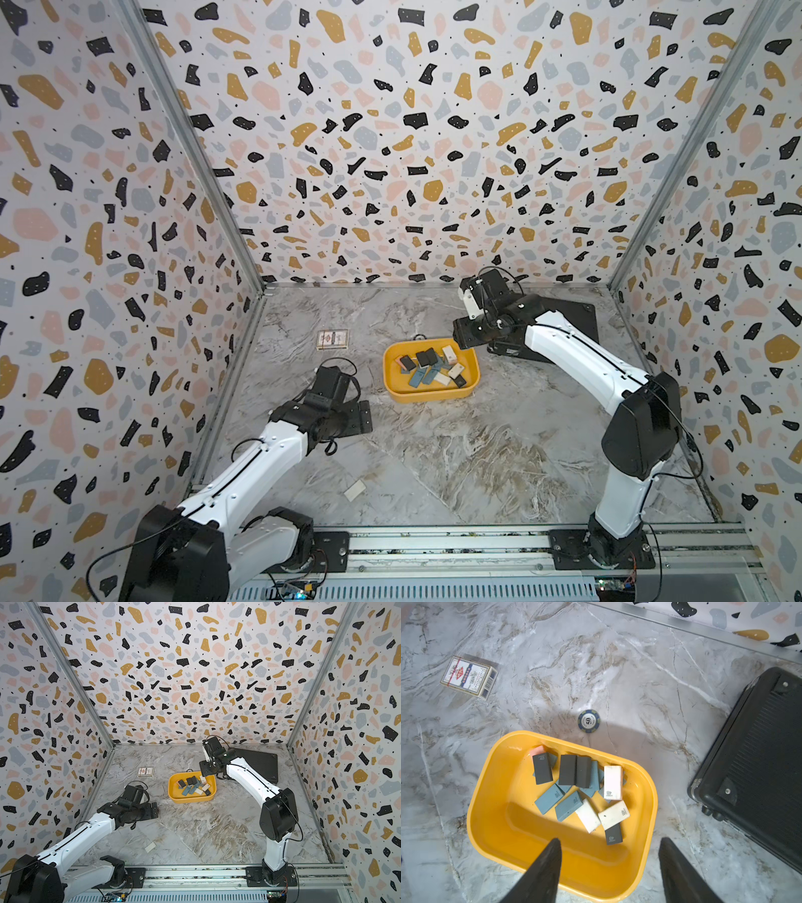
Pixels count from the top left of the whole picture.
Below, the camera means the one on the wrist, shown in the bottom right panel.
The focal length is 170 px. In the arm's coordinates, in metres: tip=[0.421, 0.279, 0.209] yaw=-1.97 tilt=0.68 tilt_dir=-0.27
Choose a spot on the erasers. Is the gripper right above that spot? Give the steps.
Erasers: at (568, 770)
Spot straight below the gripper: (622, 811)
Gap right in the picture ≈ -0.083 m
Gap up in the picture ≈ 0.056 m
Picture right, in the arm's axes = (cos(yaw), sin(yaw)) = (cos(-1.97), sin(-1.97)) = (-0.389, -0.921)
Picture up, in the arm's axes = (-sin(yaw), cos(yaw)) = (0.921, -0.389)
Move = gap right × picture right + gap up × picture up = -0.083 × (-0.389, -0.921) + 0.056 × (0.921, -0.389) = (0.084, 0.055) m
Target = tip + move = (0.421, 0.279) + (0.084, 0.055) = (0.505, 0.334) m
Length of the move = √(0.084² + 0.055²) = 0.100 m
Lined up (within 0.02 m)? 0.100 ≥ 0.02, so no
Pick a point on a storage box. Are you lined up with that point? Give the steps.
Storage box: at (497, 830)
Spot straight below the gripper: (622, 811)
Gap right in the picture ≈ -0.191 m
Gap up in the picture ≈ -0.029 m
Picture right, in the arm's axes = (cos(yaw), sin(yaw)) = (cos(-1.97), sin(-1.97)) = (-0.389, -0.921)
Picture up, in the arm's axes = (-sin(yaw), cos(yaw)) = (0.921, -0.389)
Move = gap right × picture right + gap up × picture up = -0.191 × (-0.389, -0.921) + (-0.029) × (0.921, -0.389) = (0.048, 0.187) m
Target = tip + move = (0.421, 0.279) + (0.048, 0.187) = (0.469, 0.466) m
Length of the move = √(0.048² + 0.187²) = 0.193 m
Lined up (within 0.02 m)? 0.193 ≥ 0.02, so no
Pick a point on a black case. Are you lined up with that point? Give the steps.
Black case: at (792, 770)
Spot straight below the gripper: (622, 811)
Gap right in the picture ≈ 0.211 m
Gap up in the picture ≈ 0.054 m
Picture right, in the arm's axes = (cos(yaw), sin(yaw)) = (cos(-1.97), sin(-1.97)) = (-0.389, -0.921)
Picture up, in the arm's axes = (-sin(yaw), cos(yaw)) = (0.921, -0.389)
Move = gap right × picture right + gap up × picture up = 0.211 × (-0.389, -0.921) + 0.054 × (0.921, -0.389) = (-0.032, -0.215) m
Target = tip + move = (0.421, 0.279) + (-0.032, -0.215) = (0.389, 0.064) m
Length of the move = √((-0.032)² + (-0.215)²) = 0.217 m
Lined up (within 0.02 m)? 0.217 ≥ 0.02, so no
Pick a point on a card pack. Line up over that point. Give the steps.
Card pack: at (469, 677)
Spot straight below the gripper: (622, 811)
Gap right in the picture ≈ -0.286 m
Gap up in the picture ≈ 0.218 m
Picture right, in the arm's axes = (cos(yaw), sin(yaw)) = (cos(-1.97), sin(-1.97)) = (-0.389, -0.921)
Picture up, in the arm's axes = (-sin(yaw), cos(yaw)) = (0.921, -0.389)
Move = gap right × picture right + gap up × picture up = -0.286 × (-0.389, -0.921) + 0.218 × (0.921, -0.389) = (0.312, 0.179) m
Target = tip + move = (0.421, 0.279) + (0.312, 0.179) = (0.733, 0.458) m
Length of the move = √(0.312² + 0.179²) = 0.360 m
Lined up before the move (within 0.02 m)? 0.360 ≥ 0.02, so no
